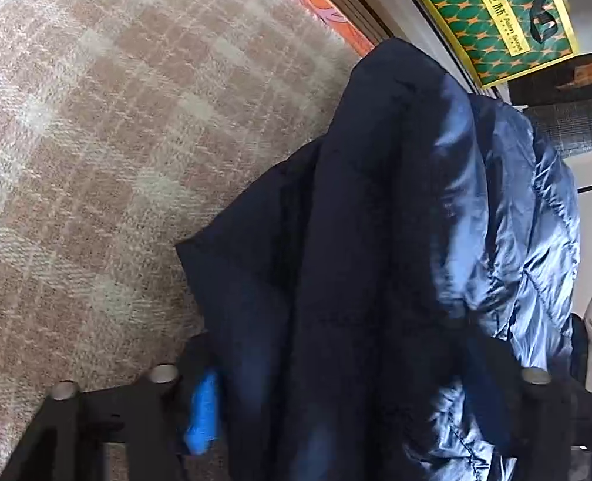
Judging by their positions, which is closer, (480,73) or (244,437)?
(244,437)

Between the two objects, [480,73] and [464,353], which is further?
[480,73]

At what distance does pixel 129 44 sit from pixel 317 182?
9.3 cm

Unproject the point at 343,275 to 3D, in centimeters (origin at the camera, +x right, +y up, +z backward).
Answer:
(1.5, -1.1, -11.0)

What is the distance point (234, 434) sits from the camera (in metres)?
0.096

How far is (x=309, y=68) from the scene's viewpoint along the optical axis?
18.2 cm

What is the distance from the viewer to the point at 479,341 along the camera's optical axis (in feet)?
0.300

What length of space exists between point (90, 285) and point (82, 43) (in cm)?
8.7

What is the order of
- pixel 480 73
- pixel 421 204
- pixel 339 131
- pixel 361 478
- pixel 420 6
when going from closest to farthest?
pixel 361 478 < pixel 421 204 < pixel 339 131 < pixel 420 6 < pixel 480 73

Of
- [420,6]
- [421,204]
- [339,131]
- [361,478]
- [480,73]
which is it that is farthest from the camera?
[480,73]

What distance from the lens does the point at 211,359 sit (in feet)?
0.315

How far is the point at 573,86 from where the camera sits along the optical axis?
613mm

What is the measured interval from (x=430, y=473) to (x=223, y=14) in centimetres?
20.3

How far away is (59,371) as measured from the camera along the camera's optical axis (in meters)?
0.084

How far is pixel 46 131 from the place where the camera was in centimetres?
9.3

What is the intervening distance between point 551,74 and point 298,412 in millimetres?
1000

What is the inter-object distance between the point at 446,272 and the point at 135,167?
0.348ft

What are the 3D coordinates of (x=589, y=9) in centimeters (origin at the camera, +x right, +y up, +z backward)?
(88.5, 70.8, -66.4)

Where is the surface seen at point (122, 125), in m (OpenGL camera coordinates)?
(-0.062, 0.038, -0.112)

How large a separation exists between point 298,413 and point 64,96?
124mm

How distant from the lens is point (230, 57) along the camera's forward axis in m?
0.149

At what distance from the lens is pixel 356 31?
22.3 centimetres

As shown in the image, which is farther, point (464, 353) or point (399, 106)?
point (399, 106)
